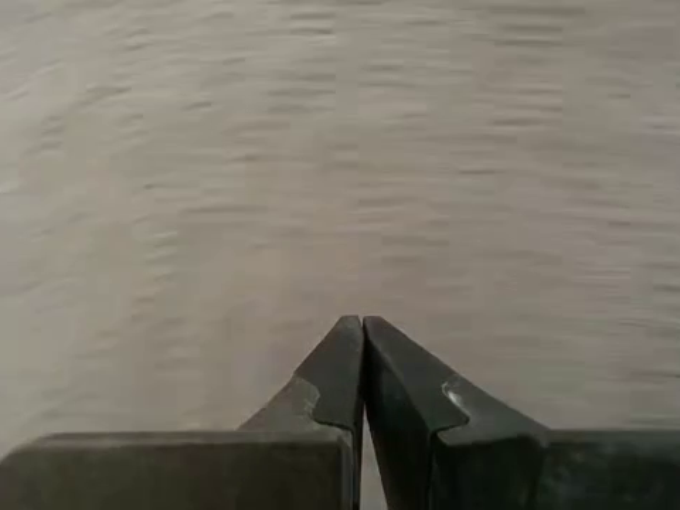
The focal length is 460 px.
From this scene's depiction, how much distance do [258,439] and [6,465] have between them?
0.020 metres

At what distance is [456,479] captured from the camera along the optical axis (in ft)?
0.171

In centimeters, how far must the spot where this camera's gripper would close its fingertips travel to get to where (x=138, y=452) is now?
7.8

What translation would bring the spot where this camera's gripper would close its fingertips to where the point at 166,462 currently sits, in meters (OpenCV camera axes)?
(-0.018, -0.004, -0.075)

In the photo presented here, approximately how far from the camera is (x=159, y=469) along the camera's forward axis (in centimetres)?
3.5

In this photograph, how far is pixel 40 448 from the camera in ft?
0.111

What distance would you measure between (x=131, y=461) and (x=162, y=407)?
127 millimetres

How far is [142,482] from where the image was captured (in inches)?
1.38

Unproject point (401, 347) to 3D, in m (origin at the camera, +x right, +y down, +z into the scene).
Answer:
(0.012, 0.018, 0.087)

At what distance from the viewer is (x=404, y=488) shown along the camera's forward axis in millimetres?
73

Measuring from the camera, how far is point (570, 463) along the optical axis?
36 mm

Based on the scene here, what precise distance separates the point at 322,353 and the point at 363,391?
1.2cm

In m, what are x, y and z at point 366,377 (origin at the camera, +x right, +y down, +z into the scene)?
(0.005, 0.024, 0.088)

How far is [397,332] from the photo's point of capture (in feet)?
0.315

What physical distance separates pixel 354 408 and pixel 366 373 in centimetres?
2.3

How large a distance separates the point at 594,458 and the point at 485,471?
12mm

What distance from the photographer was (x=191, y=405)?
0.487 ft

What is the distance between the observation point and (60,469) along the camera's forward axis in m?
0.034

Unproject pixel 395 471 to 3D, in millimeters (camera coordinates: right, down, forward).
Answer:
(9, 36, 77)

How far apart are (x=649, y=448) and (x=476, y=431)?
2.4 centimetres
